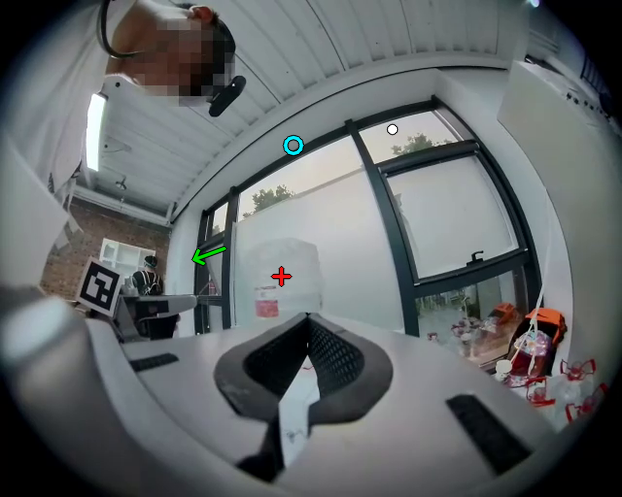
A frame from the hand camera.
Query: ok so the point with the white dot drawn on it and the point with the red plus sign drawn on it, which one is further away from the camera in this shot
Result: The point with the white dot drawn on it.
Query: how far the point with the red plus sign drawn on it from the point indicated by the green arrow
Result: About 2.43m.
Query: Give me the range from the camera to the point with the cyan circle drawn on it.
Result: About 1.42m.
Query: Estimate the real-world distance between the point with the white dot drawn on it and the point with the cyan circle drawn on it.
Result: About 1.01m.
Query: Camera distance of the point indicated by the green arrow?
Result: About 2.06m.
